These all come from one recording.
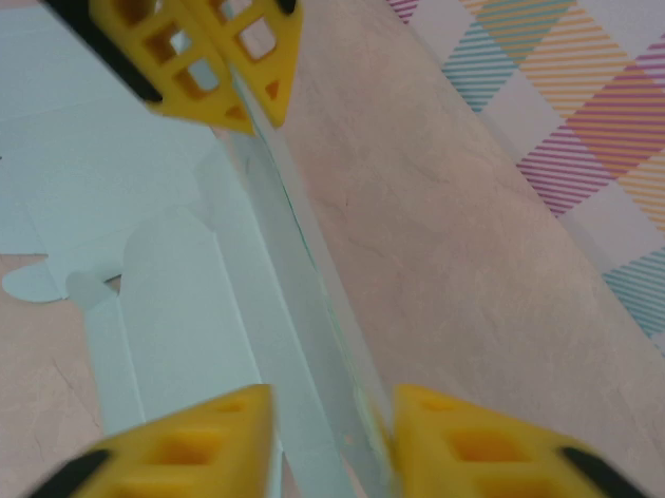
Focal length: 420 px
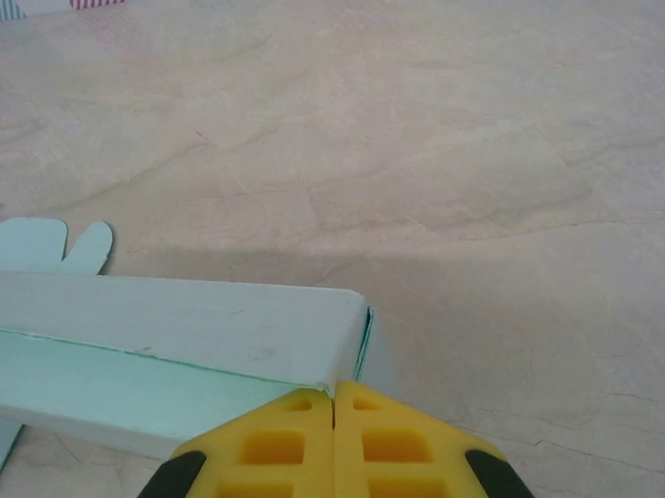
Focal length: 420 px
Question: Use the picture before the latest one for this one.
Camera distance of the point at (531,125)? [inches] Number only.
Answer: 20.4

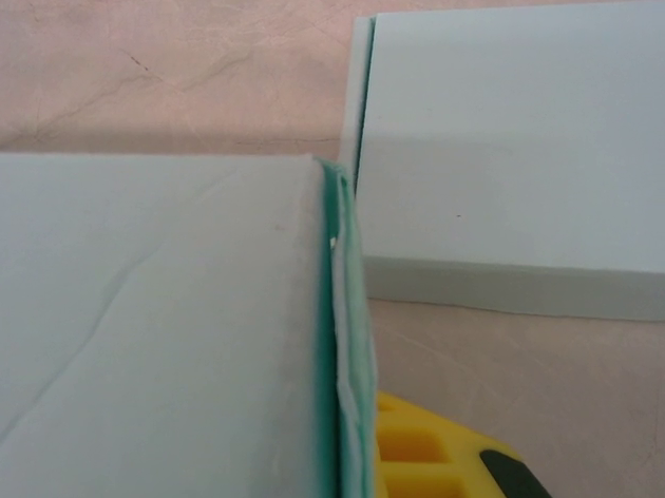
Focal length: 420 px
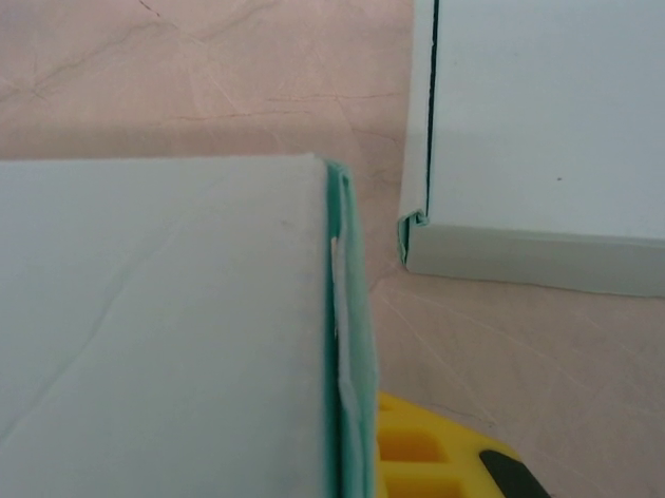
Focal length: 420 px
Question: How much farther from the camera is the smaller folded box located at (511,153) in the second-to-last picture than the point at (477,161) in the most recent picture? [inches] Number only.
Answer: 0.8

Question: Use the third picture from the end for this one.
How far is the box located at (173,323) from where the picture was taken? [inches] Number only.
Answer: 4.6

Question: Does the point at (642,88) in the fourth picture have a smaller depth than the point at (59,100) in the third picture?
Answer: Yes

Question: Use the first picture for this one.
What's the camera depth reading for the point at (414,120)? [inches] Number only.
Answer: 20.7

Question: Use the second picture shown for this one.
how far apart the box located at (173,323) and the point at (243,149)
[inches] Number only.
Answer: 8.8

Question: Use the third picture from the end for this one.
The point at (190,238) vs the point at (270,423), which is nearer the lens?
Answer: point at (270,423)

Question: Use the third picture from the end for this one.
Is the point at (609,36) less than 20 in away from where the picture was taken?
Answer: Yes

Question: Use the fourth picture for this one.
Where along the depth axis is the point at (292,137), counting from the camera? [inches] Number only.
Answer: 6.6

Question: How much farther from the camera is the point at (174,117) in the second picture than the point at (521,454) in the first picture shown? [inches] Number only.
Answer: 11.8

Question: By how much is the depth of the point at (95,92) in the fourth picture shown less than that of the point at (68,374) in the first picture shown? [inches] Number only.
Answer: 4.2

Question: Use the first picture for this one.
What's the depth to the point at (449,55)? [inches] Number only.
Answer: 22.6

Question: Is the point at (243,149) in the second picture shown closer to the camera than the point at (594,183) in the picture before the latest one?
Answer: No

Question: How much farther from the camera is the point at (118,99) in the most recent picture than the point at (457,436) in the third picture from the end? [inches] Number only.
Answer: 4.7

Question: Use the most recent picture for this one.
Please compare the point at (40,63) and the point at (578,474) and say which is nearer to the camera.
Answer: point at (578,474)

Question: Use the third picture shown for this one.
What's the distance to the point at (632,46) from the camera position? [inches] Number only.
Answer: 5.4

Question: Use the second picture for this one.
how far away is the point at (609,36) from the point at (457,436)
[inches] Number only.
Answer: 13.3

